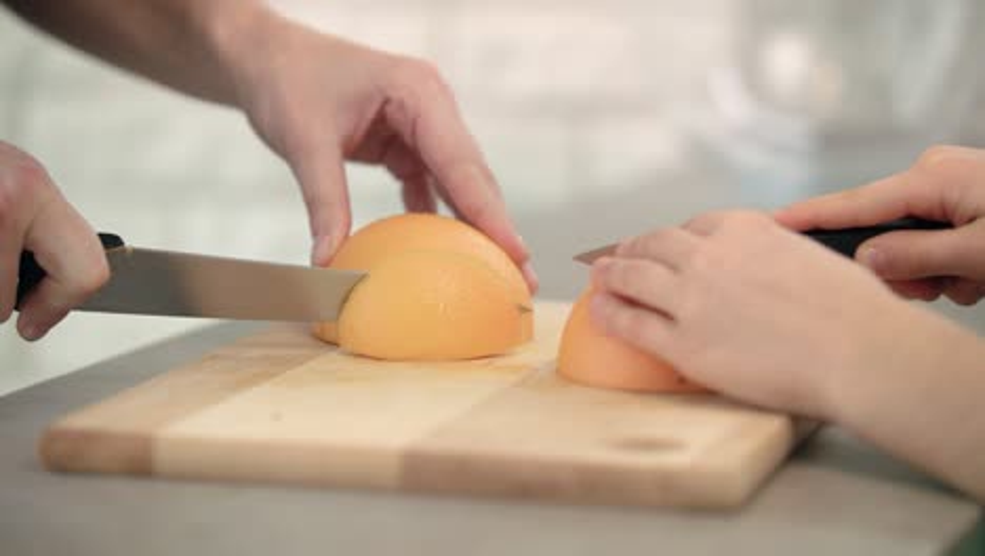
Please determine how far apart the kitchen knife near 823,236 and the wooden cutting board near 426,424 are.
0.258 m
Determine the additional camera distance of pixel 156,24 over the wooden cutting board near 426,424.
0.466 m
I need to know which of pixel 708,470 and pixel 457,304 is farther from the camera.
pixel 457,304
Tell me how far into the scene the kitchen knife near 823,236 sits, measured from the camera.
1.132 m
Find the distance between pixel 129,441 and the camera.
1.001 m
